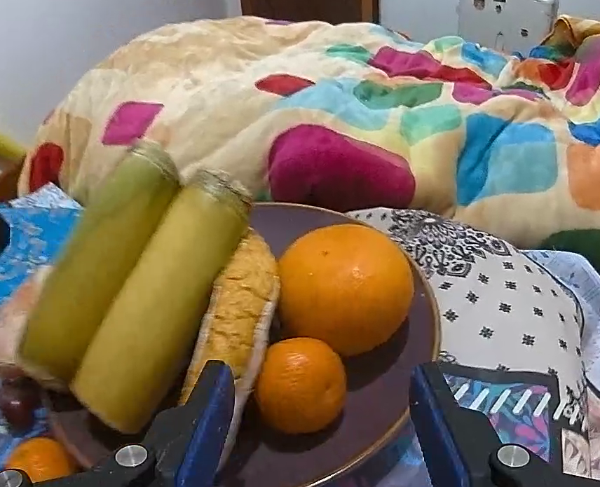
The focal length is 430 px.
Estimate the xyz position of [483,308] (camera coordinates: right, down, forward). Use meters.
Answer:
(0.094, 0.033, 0.207)

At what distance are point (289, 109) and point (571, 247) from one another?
1.093 ft

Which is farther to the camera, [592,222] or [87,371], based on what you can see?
[592,222]

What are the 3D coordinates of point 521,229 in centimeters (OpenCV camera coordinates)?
(22.2, -1.6, 39.7)

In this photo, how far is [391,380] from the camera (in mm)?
172

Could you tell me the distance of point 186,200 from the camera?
0.179m

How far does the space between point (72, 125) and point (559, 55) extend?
1.037 meters

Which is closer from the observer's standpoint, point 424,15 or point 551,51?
point 551,51

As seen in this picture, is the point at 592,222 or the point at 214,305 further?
the point at 592,222

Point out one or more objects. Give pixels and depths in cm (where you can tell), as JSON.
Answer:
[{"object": "plate", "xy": [401, 365]}, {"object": "patchwork quilt", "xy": [472, 141], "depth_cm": 45.7}]

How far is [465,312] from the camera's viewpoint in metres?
0.205

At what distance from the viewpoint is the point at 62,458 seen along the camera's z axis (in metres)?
0.141

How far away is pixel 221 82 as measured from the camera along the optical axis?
60.7 cm

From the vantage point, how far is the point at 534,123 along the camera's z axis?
476mm

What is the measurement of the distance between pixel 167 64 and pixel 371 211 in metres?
0.521

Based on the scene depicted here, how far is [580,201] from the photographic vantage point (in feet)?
1.249

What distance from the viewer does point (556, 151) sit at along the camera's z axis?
427mm

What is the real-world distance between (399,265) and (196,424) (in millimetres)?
114
